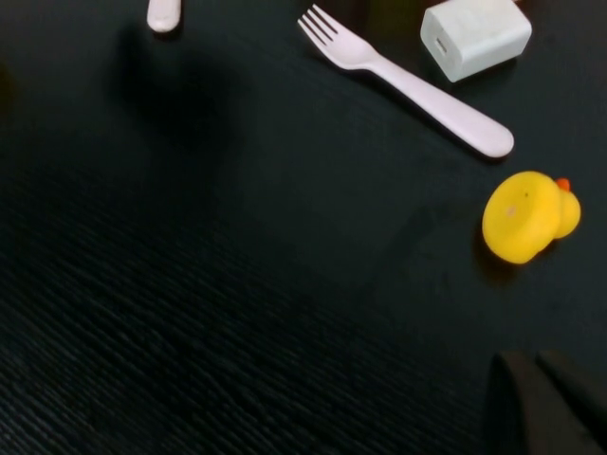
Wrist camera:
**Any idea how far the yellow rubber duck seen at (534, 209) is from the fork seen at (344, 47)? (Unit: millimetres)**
166 mm

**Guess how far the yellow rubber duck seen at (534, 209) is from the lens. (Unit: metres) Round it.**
0.30 m

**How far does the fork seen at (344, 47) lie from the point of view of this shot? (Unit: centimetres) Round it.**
38 cm

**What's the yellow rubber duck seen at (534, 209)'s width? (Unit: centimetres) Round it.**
5 cm

